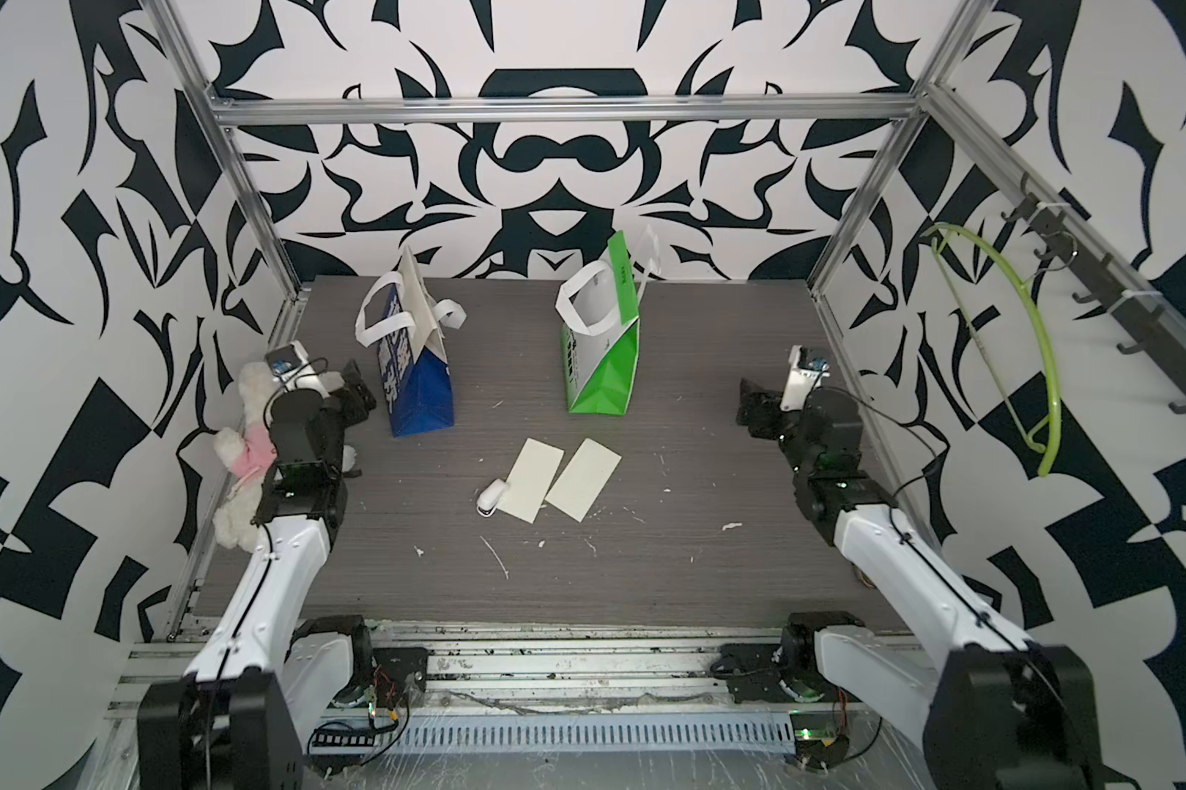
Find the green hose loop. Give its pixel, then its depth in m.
(1031, 441), 0.710 m
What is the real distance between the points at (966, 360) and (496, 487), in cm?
75.7
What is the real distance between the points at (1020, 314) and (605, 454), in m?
0.610
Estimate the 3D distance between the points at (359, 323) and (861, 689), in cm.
82.3
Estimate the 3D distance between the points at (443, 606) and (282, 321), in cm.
73.4
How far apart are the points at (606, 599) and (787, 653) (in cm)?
24.9
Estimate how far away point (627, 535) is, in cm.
88.7
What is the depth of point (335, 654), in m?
0.612
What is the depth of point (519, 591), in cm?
82.9
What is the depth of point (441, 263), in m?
1.231
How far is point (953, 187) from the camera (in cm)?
88.6
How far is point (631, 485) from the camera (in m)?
0.930
